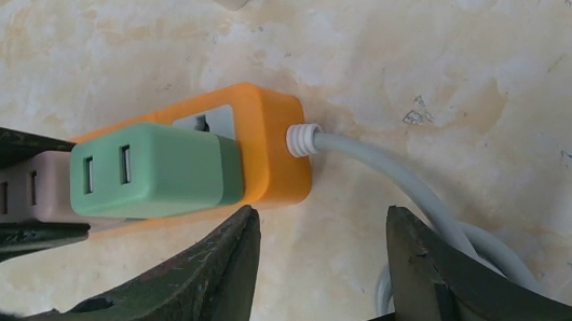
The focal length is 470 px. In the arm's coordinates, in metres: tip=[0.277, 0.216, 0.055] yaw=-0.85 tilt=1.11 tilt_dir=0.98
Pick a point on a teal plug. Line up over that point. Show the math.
Teal plug: pixel (154, 169)
Going straight down, the gripper lands at: (376, 219)
Error right in the image: about -0.041 m
Error up in the image: about 0.012 m
Image right, in the arm's axes = (cos(yaw), sin(yaw)) = (cos(-0.85), sin(-0.85)) = (0.660, -0.751)
Image up, in the arm's axes = (-sin(yaw), cos(yaw)) = (0.751, 0.660)
Move = error right * image right + error up * image up = -0.041 * (0.660, -0.751) + 0.012 * (0.751, 0.660) = (-0.018, 0.039) m
New position = tip + move = (0.277, 0.216) + (-0.018, 0.039) = (0.259, 0.255) m
Distance to move = sqrt((-0.018)^2 + 0.039^2) = 0.043 m
Lined up already (within 0.02 m)? 0.043 >= 0.02, so no
